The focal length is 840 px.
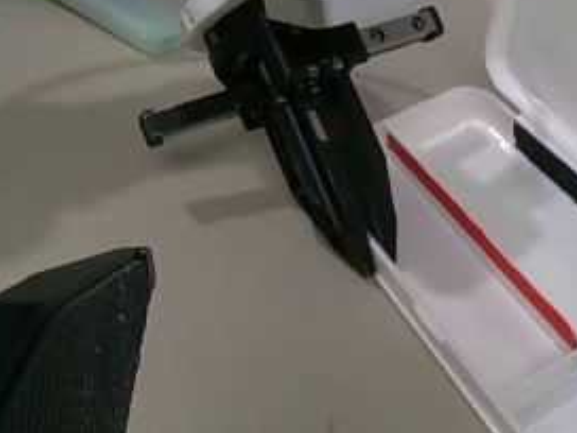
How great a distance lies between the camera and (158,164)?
359 millimetres

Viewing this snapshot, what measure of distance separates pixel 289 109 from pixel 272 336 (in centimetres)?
8.4

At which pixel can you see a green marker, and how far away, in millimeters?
(98,1), 420 millimeters

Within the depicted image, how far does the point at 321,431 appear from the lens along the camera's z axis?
0.267m

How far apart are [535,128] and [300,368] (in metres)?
0.163

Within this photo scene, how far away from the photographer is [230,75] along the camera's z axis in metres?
0.324

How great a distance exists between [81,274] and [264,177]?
0.880 ft

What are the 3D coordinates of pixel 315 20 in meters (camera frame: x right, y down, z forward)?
(0.009, -0.063, 0.267)

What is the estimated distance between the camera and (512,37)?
0.371 m

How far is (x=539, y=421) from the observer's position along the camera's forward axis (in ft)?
0.906

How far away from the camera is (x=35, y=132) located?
1.205 feet

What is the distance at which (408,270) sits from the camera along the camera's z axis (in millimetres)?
322

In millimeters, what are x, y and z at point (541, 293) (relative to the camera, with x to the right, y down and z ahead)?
(97, 30, 313)

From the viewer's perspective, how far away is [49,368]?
74 mm

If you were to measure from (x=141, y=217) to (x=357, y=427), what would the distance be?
12.3 cm
